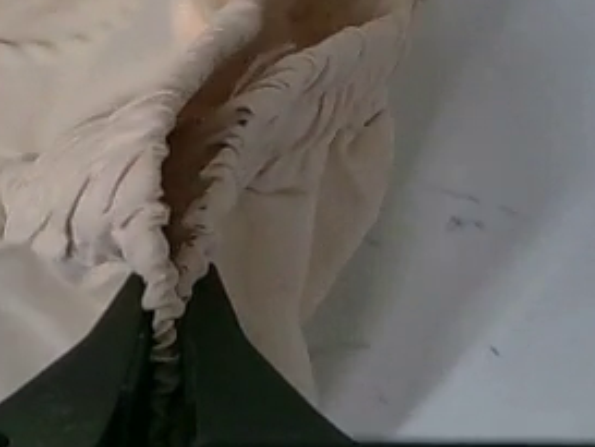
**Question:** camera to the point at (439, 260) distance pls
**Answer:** That's 34.5 cm.

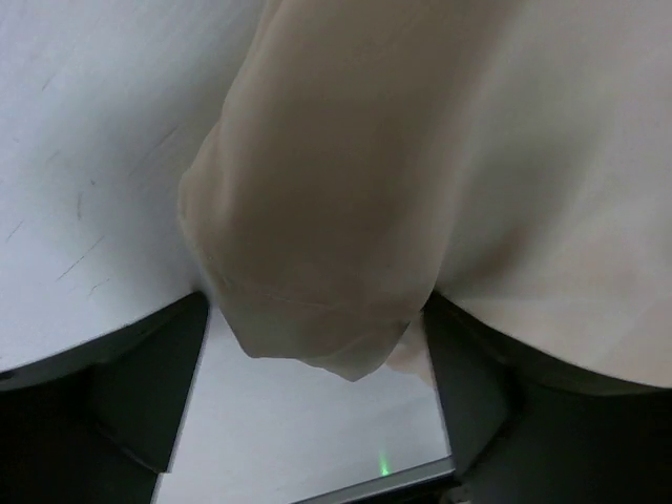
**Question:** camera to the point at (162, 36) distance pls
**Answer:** That's 7.9 cm.

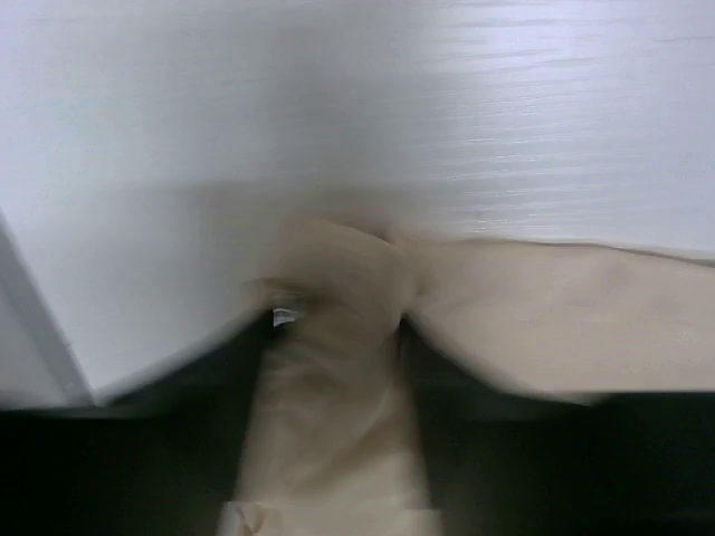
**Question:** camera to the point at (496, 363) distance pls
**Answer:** That's 14.3 cm.

